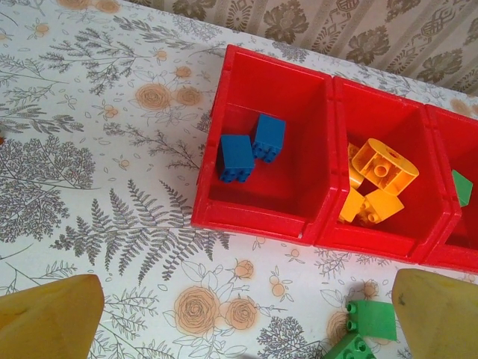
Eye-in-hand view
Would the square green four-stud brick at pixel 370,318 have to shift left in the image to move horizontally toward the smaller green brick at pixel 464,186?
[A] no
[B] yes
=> A
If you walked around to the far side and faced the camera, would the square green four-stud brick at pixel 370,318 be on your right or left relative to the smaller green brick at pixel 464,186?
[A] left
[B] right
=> B
